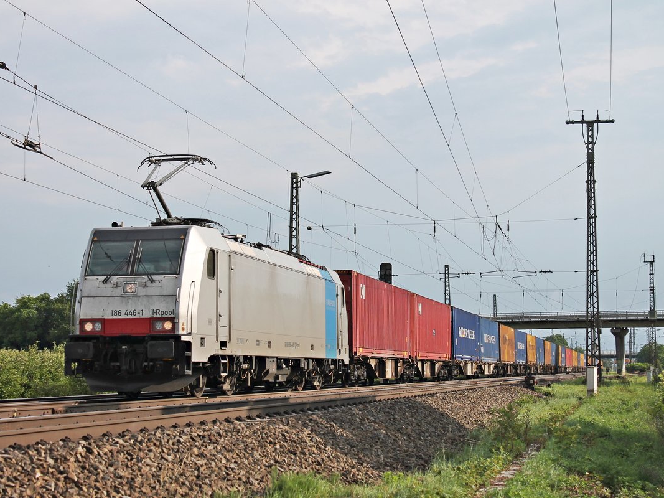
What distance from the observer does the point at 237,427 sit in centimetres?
1074

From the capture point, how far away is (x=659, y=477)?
12.7m

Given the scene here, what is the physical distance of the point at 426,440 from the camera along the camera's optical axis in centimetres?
1533

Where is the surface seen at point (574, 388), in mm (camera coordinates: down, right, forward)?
(6642, 11551, 35372)

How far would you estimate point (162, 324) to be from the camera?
14.1 m

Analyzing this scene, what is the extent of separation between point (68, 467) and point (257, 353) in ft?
33.1

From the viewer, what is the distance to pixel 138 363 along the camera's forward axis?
14.1 m

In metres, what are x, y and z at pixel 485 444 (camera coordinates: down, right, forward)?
(4.08, 3.22, 15.48)

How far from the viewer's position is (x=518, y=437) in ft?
52.2

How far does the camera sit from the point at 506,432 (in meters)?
15.7

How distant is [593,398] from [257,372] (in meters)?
16.6

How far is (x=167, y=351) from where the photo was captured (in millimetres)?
13688

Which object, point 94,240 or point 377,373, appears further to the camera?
point 377,373

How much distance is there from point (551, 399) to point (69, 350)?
1999cm

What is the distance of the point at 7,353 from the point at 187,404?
1181 centimetres

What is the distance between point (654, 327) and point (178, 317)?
3004 inches

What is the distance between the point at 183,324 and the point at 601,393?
2307 cm

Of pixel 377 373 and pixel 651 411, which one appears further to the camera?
pixel 377 373

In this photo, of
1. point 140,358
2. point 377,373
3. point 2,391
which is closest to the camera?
point 140,358

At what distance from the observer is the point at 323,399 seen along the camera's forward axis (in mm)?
15507

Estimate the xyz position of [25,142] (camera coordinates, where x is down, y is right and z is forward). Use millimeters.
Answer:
(-2204, -6363, 15223)

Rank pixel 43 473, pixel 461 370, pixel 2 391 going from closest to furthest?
pixel 43 473, pixel 2 391, pixel 461 370

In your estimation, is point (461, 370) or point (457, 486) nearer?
point (457, 486)
